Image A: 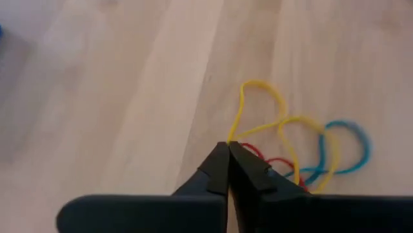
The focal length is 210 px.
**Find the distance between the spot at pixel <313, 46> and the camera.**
It's about 0.165 m away.

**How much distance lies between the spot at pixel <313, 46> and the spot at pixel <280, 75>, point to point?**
~0.039 m

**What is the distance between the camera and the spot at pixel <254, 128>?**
0.141 m from the camera.

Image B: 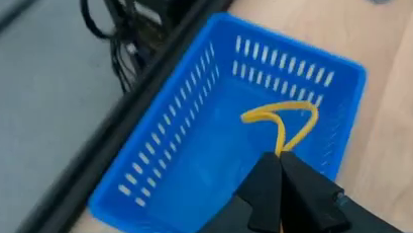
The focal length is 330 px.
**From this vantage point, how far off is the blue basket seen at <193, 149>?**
Its depth is about 0.238 m.

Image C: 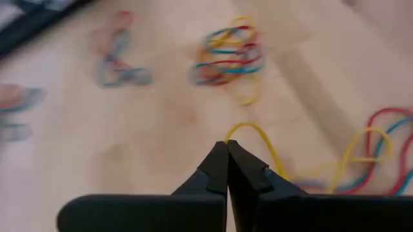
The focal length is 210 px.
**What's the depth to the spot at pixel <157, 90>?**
Roughly 0.249 m from the viewpoint.

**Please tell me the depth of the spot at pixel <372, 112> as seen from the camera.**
0.171 m.

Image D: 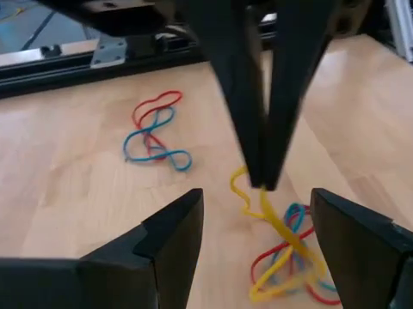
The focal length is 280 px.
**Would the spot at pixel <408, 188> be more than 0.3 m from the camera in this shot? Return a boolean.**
False

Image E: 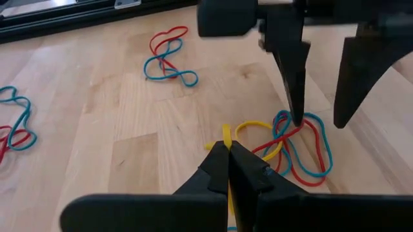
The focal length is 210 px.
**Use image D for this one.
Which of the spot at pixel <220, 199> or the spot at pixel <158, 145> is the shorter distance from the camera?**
The spot at pixel <220, 199> is in front.

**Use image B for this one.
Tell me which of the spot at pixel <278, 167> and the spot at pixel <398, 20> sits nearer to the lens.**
Going with the spot at pixel <278, 167>.

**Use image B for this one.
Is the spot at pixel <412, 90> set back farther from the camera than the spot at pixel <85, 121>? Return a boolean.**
False

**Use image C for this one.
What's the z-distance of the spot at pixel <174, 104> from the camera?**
Approximately 0.234 m.

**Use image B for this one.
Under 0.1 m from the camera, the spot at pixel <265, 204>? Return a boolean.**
True

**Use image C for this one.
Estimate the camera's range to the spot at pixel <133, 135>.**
Estimated at 0.237 m.

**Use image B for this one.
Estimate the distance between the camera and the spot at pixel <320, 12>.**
Looks like 0.297 m.

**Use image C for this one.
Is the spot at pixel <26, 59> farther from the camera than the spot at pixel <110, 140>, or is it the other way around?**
The more distant is the spot at pixel <26, 59>.

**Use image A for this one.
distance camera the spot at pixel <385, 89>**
0.149 m from the camera.

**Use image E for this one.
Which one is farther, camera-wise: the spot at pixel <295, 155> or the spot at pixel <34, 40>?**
The farther one is the spot at pixel <34, 40>.

